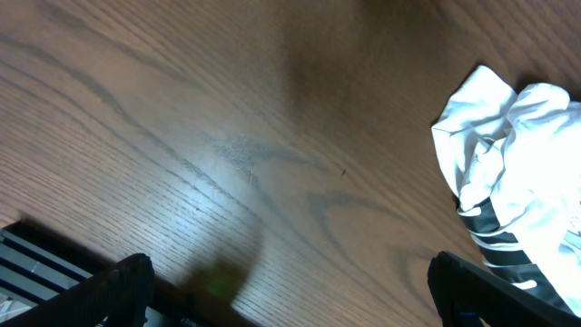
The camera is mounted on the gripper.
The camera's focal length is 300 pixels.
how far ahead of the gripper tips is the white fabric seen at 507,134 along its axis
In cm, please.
The white fabric seen at 507,134 lies ahead of the gripper tips, along the gripper axis, by 21.2 cm.
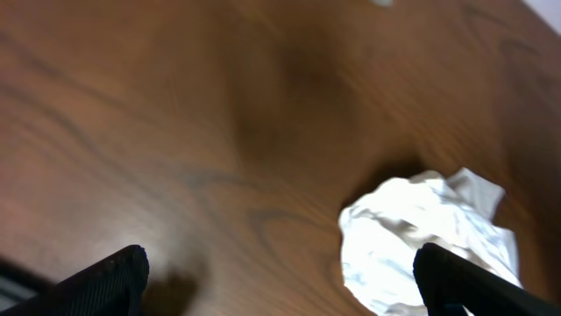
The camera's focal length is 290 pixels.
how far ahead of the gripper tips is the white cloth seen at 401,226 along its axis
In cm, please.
The white cloth seen at 401,226 lies ahead of the gripper tips, along the gripper axis, by 21.4 cm.
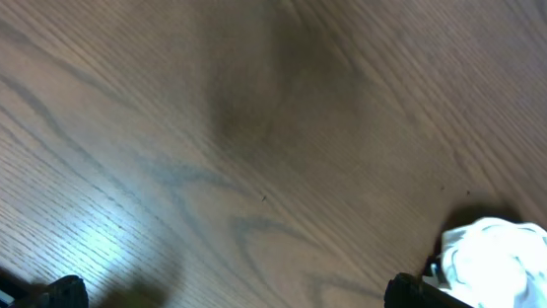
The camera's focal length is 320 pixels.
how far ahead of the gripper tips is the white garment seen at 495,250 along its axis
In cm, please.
The white garment seen at 495,250 lies ahead of the gripper tips, along the gripper axis, by 22.2 cm.
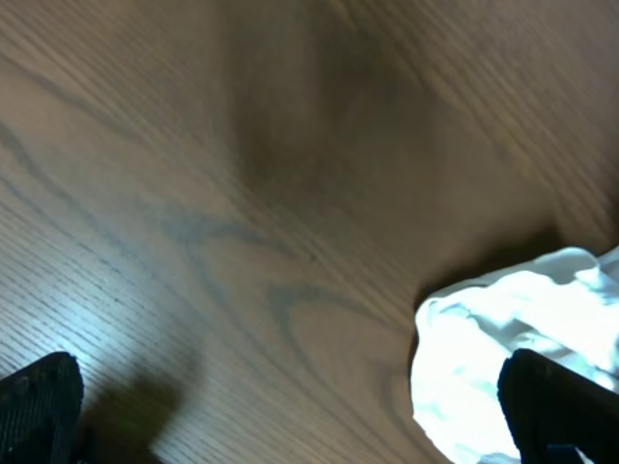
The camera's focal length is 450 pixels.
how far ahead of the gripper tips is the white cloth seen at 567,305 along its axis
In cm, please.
The white cloth seen at 567,305 lies ahead of the gripper tips, along the gripper axis, by 21.0 cm.
